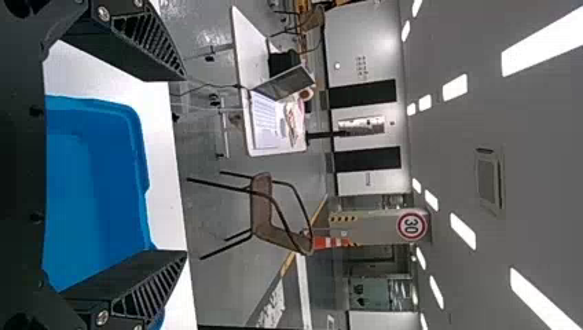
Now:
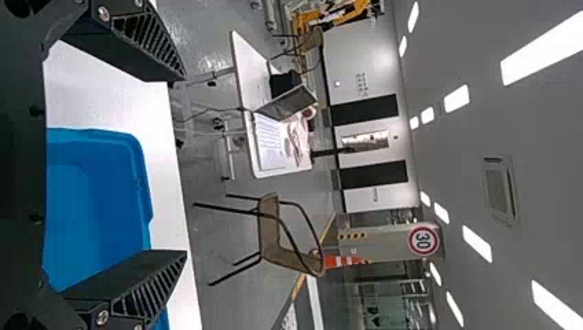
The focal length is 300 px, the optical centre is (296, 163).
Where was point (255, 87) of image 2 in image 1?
[253, 65]
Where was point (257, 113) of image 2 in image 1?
[254, 91]
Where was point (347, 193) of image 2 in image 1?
[340, 176]
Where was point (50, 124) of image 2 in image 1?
[50, 92]
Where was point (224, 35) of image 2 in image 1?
[224, 10]
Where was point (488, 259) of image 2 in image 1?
[473, 246]
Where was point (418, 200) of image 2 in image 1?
[410, 186]
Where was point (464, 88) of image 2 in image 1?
[463, 77]
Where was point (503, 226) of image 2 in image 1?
[490, 215]
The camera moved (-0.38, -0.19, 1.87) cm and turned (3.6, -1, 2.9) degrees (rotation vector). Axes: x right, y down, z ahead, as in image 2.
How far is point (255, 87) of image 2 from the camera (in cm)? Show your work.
Match in image 1: (253, 65)
Lens distortion: small
Without the rotation = (253, 65) rotated by (-3.6, 1, -2.9) degrees = (255, 88)
Parallax in y = 88 - 87 = 1 px, too small to triangulate
Depth by eye: about 132.3 cm
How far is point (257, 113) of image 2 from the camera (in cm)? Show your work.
Match in image 1: (254, 91)
Lens distortion: small
Without the rotation = (254, 91) rotated by (-3.6, 1, -2.9) degrees = (257, 113)
Parallax in x = 257 - 257 = 0 px, too small to triangulate
Depth by eye: about 124.6 cm
